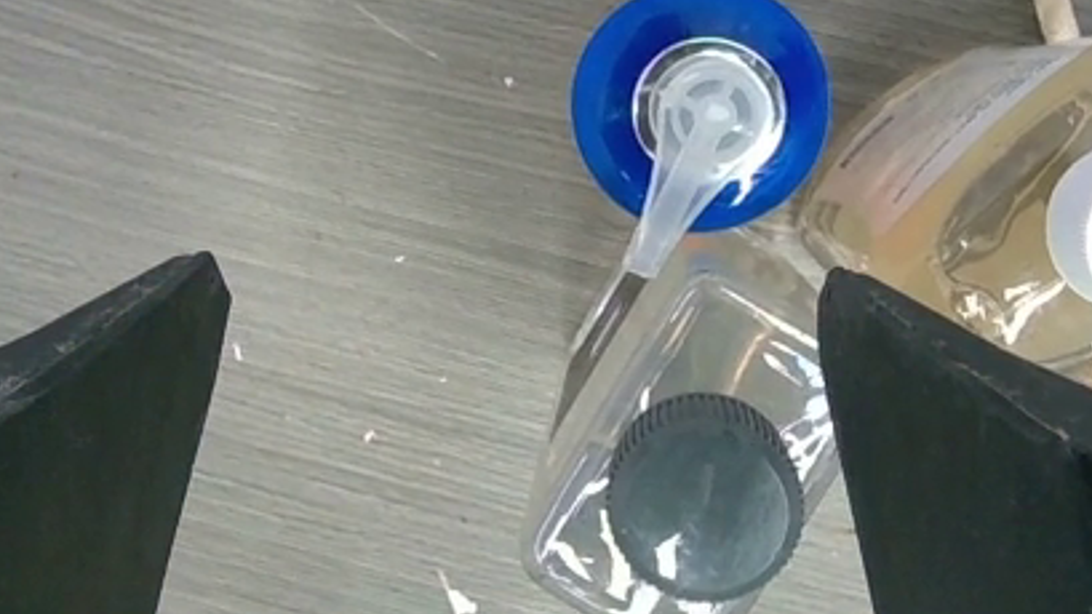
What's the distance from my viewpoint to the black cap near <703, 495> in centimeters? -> 18.3
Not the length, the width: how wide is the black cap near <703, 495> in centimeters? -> 3.4
